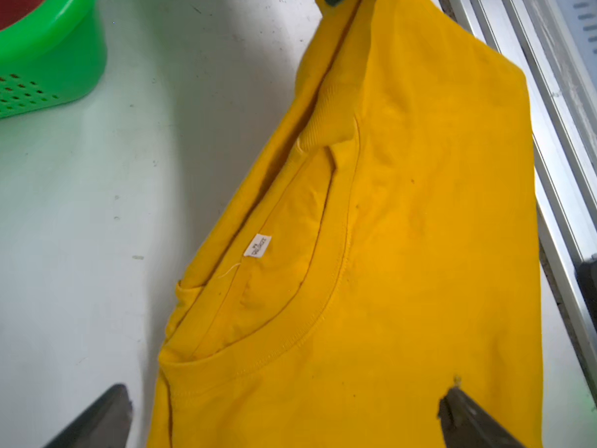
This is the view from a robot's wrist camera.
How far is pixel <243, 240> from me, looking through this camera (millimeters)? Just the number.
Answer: 190
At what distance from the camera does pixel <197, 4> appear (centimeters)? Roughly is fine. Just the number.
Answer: 26
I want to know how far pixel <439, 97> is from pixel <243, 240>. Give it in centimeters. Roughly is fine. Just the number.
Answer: 19
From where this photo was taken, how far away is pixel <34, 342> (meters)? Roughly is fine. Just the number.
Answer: 0.21
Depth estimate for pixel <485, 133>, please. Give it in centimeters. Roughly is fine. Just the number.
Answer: 26
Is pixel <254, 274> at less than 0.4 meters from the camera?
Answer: Yes
